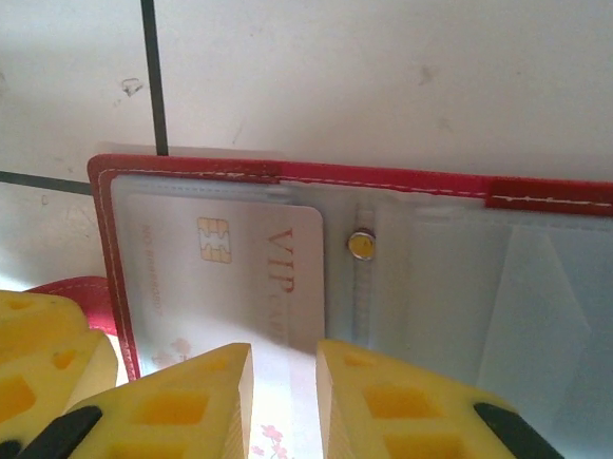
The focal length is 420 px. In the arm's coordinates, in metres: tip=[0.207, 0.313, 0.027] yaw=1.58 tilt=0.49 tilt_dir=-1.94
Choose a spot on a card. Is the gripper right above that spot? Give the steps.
Card: at (244, 259)
Spot straight below the gripper: (298, 345)
Error right in the picture ≈ -0.014 m
Error up in the picture ≈ 0.020 m
Picture right, in the arm's axes = (cos(yaw), sin(yaw)) = (cos(1.58), sin(1.58)) = (-0.009, 1.000)
Picture up, in the arm's axes = (-sin(yaw), cos(yaw)) = (-1.000, -0.009)
Move = error right * picture right + error up * picture up = -0.014 * (-0.009, 1.000) + 0.020 * (-1.000, -0.009) = (-0.020, -0.014) m
Goal = tip + move = (0.207, 0.313) + (-0.020, -0.014) = (0.187, 0.299) m
Length of the move = sqrt((-0.020)^2 + (-0.014)^2) = 0.024 m
Lined up (within 0.02 m)? 0.024 >= 0.02, so no
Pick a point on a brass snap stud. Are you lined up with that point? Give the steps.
Brass snap stud: at (361, 244)
Spot straight below the gripper: (298, 345)
Error right in the picture ≈ 0.013 m
Error up in the picture ≈ 0.027 m
Picture right, in the arm's axes = (cos(yaw), sin(yaw)) = (cos(1.58), sin(1.58)) = (-0.009, 1.000)
Picture up, in the arm's axes = (-sin(yaw), cos(yaw)) = (-1.000, -0.009)
Move = error right * picture right + error up * picture up = 0.013 * (-0.009, 1.000) + 0.027 * (-1.000, -0.009) = (-0.027, 0.013) m
Goal = tip + move = (0.207, 0.313) + (-0.027, 0.013) = (0.180, 0.326) m
Length of the move = sqrt((-0.027)^2 + 0.013^2) = 0.030 m
Lined up (within 0.02 m)? 0.030 >= 0.02, so no
